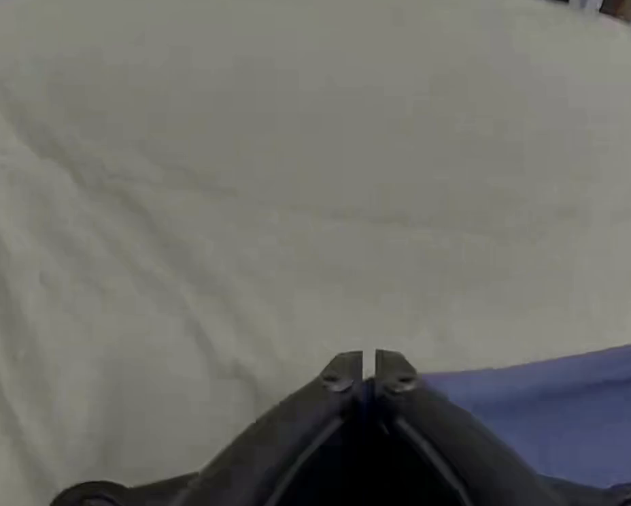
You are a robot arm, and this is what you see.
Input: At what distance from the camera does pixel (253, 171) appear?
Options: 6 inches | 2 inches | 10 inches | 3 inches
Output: 10 inches
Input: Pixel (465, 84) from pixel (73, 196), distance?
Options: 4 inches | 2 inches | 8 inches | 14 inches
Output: 14 inches
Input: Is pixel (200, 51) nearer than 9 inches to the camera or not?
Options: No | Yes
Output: No
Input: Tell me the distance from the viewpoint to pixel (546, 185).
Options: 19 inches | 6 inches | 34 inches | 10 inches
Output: 10 inches
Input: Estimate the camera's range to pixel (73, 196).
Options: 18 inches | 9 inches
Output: 9 inches
